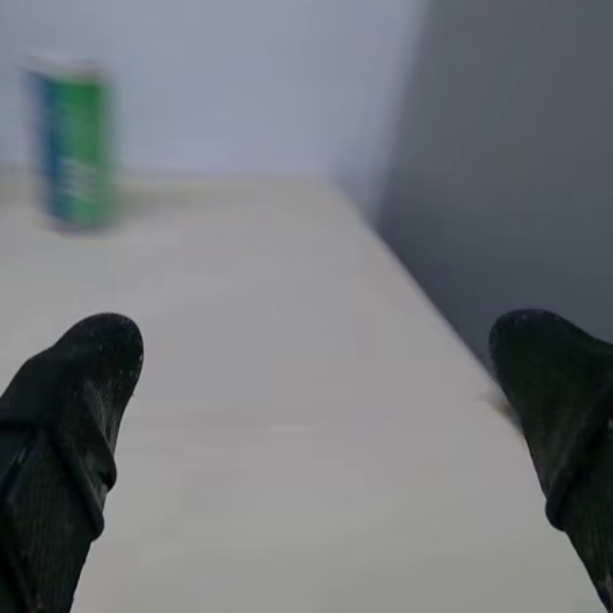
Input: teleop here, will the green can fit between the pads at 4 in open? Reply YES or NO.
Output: YES.
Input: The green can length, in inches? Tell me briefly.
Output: Estimated 5.2 in.
